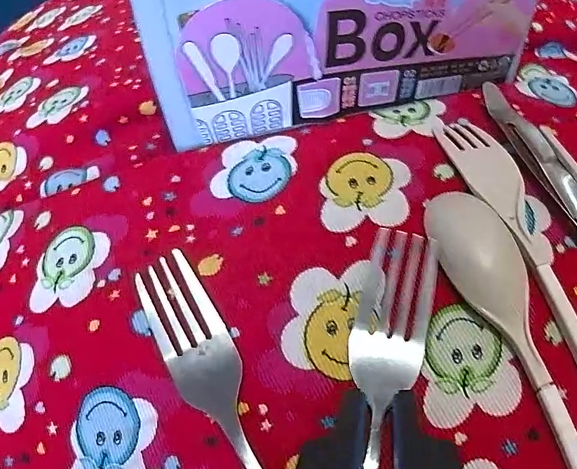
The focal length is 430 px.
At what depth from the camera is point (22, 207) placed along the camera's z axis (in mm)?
186

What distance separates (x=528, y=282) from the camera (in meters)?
0.133

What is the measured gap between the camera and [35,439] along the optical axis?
123 mm

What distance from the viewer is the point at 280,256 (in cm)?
14.9

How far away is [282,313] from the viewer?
0.139 meters

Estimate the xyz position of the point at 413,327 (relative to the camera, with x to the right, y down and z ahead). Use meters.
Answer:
(0.038, 0.028, 0.125)

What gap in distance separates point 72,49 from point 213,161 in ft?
0.636

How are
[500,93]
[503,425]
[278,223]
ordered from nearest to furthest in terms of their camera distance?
[503,425], [278,223], [500,93]

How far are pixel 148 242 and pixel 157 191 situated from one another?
0.026 metres

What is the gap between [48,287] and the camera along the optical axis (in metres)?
0.156

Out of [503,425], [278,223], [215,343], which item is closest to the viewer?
[503,425]

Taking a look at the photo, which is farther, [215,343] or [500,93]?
[500,93]

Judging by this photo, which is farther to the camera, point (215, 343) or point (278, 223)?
point (278, 223)

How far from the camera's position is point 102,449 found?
4.73 inches

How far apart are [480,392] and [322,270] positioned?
0.213 feet

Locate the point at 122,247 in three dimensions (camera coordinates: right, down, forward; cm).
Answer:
(-6.6, 0.3, 16.3)

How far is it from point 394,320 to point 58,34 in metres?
0.349

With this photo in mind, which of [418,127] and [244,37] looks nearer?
[244,37]

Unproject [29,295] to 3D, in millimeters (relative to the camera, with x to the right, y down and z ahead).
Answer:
(-109, 20, 155)

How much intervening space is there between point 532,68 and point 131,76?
0.817 ft

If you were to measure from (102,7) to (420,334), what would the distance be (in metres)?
0.365

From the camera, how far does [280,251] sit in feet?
0.494

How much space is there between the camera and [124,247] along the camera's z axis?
0.162 meters
